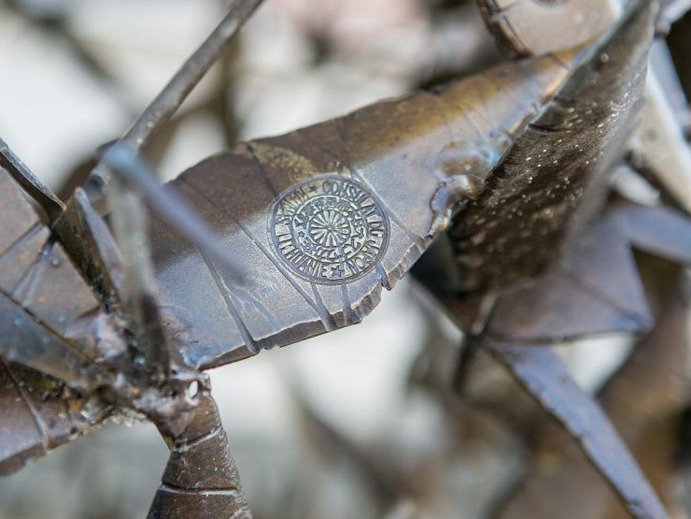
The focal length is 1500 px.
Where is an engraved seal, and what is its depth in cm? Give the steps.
Position in the image: (329, 229)
Edge pixels: (270, 221), (387, 237)
Apparent span = sqrt((387 - 270)^2 + (237 - 221)^2) = 118 px
Physical span: about 2.5 cm
Distance from the camera = focal length * physical span / apparent span = 1500 * 2.5 / 118 = 31.8 cm
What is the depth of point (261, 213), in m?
0.316
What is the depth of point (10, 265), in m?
0.287
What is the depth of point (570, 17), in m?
0.350
